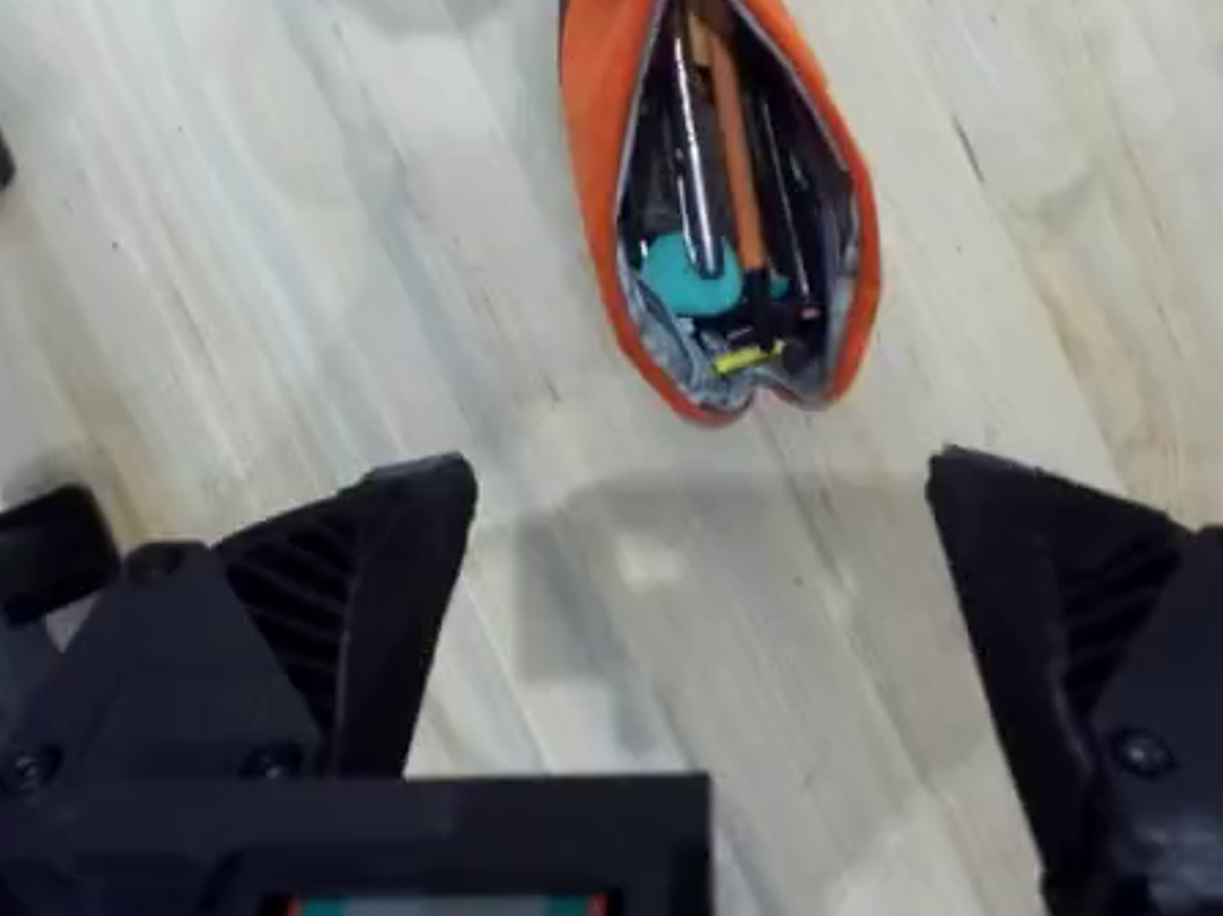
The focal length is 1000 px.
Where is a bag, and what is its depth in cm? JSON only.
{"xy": [717, 165], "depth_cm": 40.3}
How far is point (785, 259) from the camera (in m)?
0.404
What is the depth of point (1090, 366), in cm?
44.3
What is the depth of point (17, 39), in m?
0.428
